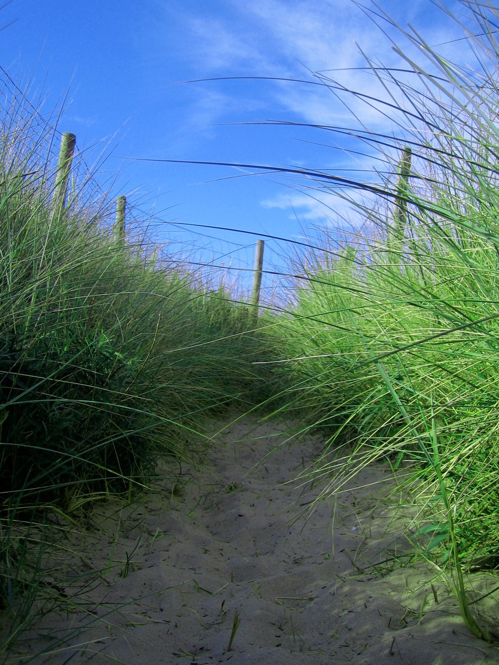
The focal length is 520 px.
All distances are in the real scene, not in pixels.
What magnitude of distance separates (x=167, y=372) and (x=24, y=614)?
55.7 inches

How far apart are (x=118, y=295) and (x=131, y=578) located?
1.49 metres

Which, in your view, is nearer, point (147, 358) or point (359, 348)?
point (147, 358)

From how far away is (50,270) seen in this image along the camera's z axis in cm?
208

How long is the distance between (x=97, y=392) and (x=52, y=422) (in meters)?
0.25

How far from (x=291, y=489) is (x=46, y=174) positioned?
2.08 meters

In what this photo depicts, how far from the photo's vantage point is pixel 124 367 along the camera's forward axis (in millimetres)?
2270

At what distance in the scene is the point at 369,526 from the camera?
6.75 ft

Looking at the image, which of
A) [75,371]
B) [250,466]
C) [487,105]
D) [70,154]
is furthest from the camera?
[70,154]

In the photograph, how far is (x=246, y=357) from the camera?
4.29 metres

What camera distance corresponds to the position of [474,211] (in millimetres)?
1630

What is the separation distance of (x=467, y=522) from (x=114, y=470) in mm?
1478

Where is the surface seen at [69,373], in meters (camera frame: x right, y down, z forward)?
(-0.71, 0.16, 2.05)

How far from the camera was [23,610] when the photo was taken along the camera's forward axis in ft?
4.72

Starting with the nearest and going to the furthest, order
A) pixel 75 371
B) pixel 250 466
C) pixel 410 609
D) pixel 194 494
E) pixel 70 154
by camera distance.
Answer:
pixel 410 609 < pixel 75 371 < pixel 194 494 < pixel 250 466 < pixel 70 154

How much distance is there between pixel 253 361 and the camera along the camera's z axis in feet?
14.7

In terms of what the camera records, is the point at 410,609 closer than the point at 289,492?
Yes

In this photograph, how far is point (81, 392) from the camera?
205 cm

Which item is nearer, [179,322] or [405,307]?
[405,307]

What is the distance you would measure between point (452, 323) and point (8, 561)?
1.52 m

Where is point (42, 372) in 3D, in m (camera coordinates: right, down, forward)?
(-0.75, 0.14, 1.88)

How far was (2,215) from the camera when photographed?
2.18m

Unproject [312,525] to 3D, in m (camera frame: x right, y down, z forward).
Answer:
(0.28, 0.84, 2.26)
